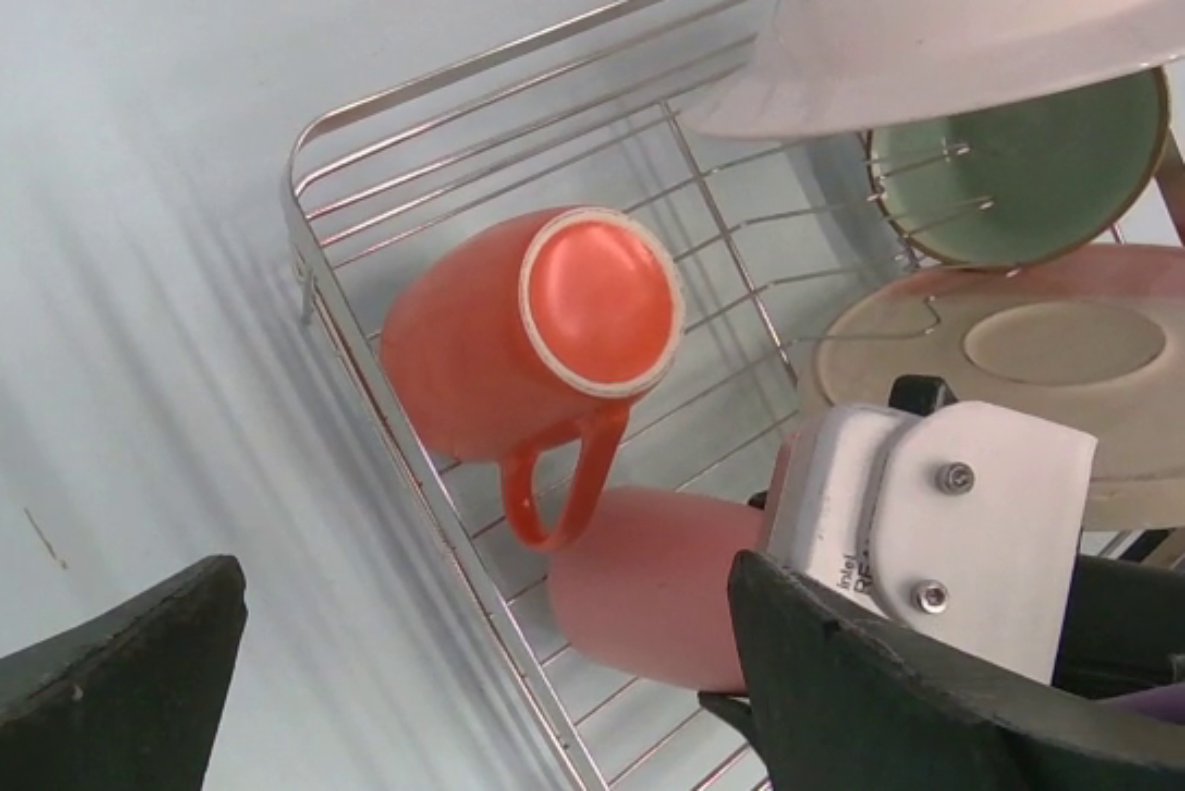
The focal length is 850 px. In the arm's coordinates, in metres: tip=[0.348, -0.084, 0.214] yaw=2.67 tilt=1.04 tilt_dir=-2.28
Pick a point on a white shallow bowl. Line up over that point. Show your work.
White shallow bowl: at (887, 33)
Spot straight below the gripper: (307, 578)
Gap right in the picture: about 0.166 m
Gap up in the picture: about 0.178 m
Picture right, in the arm's axes = (cos(yaw), sin(yaw)) = (cos(2.67), sin(2.67)) = (-0.891, 0.454)
Picture up, in the arm's axes = (-sin(yaw), cos(yaw)) = (-0.454, -0.891)
Move = gap right * picture right + gap up * picture up = 0.166 * (-0.891, 0.454) + 0.178 * (-0.454, -0.891) = (-0.229, -0.083) m
Target = tip + move = (0.348, -0.084) + (-0.229, -0.083) = (0.119, -0.167) m
Length of the move = sqrt((-0.229)^2 + (-0.083)^2) = 0.244 m
Lined up before the move (within 0.02 m)? 0.244 >= 0.02, so no
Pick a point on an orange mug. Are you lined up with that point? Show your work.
Orange mug: at (523, 347)
Spot straight below the gripper: (307, 578)
Gap right in the picture: about 0.043 m
Gap up in the picture: about 0.066 m
Picture right, in the arm's axes = (cos(yaw), sin(yaw)) = (cos(2.67), sin(2.67)) = (-0.891, 0.454)
Picture up, in the arm's axes = (-sin(yaw), cos(yaw)) = (-0.454, -0.891)
Move = gap right * picture right + gap up * picture up = 0.043 * (-0.891, 0.454) + 0.066 * (-0.454, -0.891) = (-0.068, -0.039) m
Target = tip + move = (0.348, -0.084) + (-0.068, -0.039) = (0.280, -0.123) m
Length of the move = sqrt((-0.068)^2 + (-0.039)^2) = 0.078 m
Lined up (within 0.02 m)? 0.078 >= 0.02, so no
